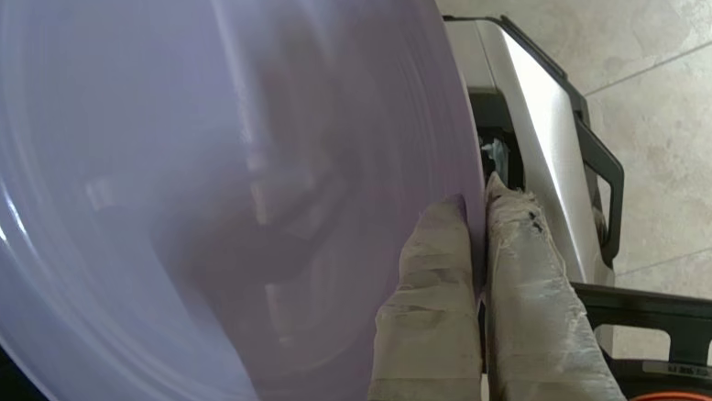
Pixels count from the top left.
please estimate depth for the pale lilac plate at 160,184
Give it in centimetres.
20.7
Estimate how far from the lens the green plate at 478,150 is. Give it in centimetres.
Not found
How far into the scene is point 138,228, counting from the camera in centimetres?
21.2
